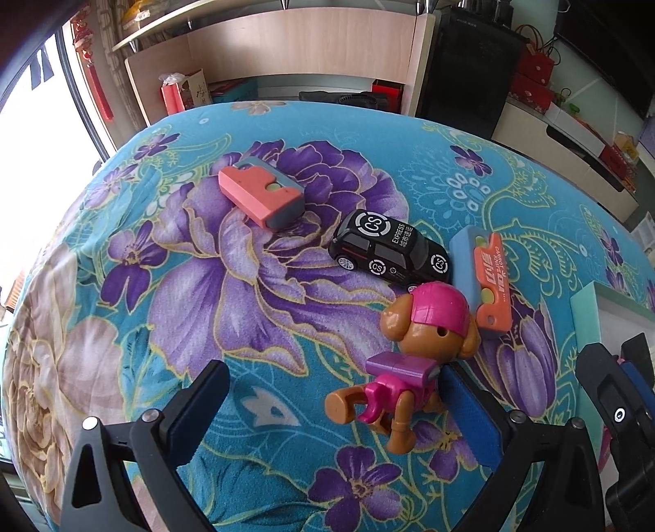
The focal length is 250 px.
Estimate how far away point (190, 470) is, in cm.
8.8
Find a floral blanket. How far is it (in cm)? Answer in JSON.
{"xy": [155, 279], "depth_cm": 13.7}
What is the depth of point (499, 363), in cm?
12.2
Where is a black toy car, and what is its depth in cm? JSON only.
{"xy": [373, 242], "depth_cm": 12.6}
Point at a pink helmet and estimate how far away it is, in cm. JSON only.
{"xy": [440, 305], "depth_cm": 9.8}
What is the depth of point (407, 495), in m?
0.087
